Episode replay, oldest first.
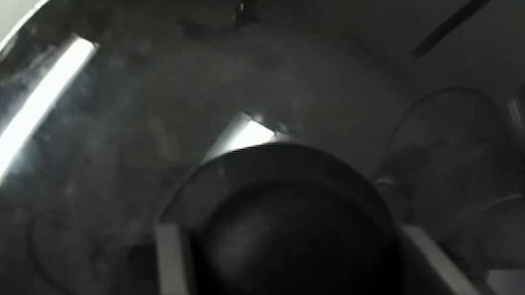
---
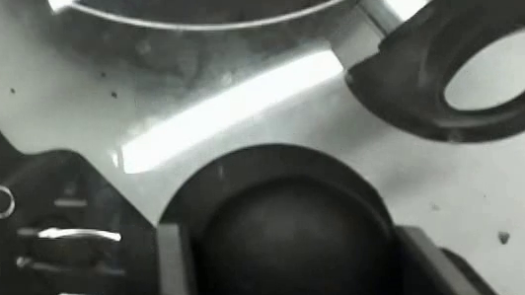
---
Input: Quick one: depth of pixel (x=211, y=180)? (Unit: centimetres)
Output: 16.8 centimeters.
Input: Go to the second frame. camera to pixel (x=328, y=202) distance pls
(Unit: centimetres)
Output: 16.2 centimeters.
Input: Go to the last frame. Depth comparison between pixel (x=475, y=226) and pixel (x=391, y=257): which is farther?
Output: Pixel (x=475, y=226).
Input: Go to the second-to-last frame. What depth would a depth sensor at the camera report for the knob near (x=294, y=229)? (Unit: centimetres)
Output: 15.7 centimeters.
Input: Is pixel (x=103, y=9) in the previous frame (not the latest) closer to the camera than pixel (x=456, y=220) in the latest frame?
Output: Yes.
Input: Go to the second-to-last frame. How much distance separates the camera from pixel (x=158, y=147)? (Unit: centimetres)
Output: 19.8 centimeters.
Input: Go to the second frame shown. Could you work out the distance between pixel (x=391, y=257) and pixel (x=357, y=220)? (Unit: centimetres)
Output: 1.2 centimeters.
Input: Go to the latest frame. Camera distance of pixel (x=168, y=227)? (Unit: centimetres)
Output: 16.1 centimeters.
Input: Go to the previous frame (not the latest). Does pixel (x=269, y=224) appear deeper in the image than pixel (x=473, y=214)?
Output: No.
